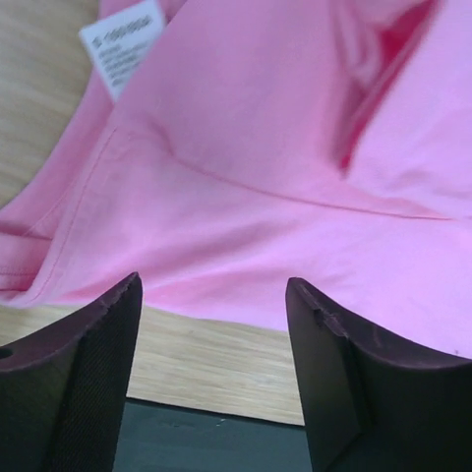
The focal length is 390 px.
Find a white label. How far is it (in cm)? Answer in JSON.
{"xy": [118, 41], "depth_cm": 14.6}
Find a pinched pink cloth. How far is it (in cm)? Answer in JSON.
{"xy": [345, 145], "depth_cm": 18.4}
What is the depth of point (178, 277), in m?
0.209
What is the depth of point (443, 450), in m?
0.053
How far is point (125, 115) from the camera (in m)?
0.161
